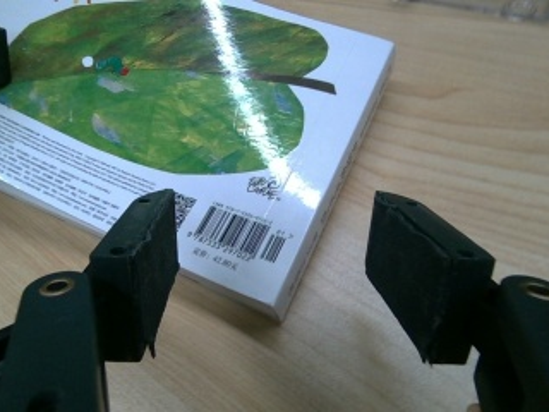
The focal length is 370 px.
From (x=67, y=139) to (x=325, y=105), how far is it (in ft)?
0.34

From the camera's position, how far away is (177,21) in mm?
174

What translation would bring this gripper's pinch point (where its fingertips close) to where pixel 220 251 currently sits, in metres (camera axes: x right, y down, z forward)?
(-0.017, 0.009, 0.012)

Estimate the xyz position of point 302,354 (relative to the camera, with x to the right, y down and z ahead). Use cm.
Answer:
(0.9, 4.6, 11.7)

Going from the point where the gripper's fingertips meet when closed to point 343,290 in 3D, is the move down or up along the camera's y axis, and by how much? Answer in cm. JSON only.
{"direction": "down", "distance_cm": 2.2}

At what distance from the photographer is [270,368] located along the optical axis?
115 mm

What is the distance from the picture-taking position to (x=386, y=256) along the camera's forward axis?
84 mm

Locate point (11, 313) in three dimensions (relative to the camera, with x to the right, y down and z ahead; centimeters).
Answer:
(-10.1, 4.1, 13.4)

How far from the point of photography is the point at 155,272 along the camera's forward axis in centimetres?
8.2

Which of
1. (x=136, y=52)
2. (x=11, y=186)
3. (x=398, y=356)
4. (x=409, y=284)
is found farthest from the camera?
(x=136, y=52)

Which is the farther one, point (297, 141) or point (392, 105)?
point (392, 105)

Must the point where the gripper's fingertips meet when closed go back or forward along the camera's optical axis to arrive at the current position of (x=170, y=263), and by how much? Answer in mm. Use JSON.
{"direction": "back", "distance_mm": 19}

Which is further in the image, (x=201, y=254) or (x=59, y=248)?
(x=59, y=248)

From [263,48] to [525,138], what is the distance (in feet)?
0.38

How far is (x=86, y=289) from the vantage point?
6.6cm

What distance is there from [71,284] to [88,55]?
0.14 meters

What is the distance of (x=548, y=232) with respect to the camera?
0.437 feet

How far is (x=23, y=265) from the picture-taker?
0.15 m

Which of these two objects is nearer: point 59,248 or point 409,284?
point 409,284

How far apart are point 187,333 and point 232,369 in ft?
0.07

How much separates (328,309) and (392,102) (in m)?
0.11

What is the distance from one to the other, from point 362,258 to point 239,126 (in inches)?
2.65

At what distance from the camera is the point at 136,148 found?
144 mm

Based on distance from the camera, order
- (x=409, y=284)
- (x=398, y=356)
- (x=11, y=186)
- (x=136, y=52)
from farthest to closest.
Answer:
(x=136, y=52), (x=11, y=186), (x=398, y=356), (x=409, y=284)

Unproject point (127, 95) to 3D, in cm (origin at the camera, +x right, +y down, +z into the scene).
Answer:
(-6.3, -4.8, 15.6)

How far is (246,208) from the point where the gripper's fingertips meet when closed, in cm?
2.1

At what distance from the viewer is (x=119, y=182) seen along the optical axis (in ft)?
0.45
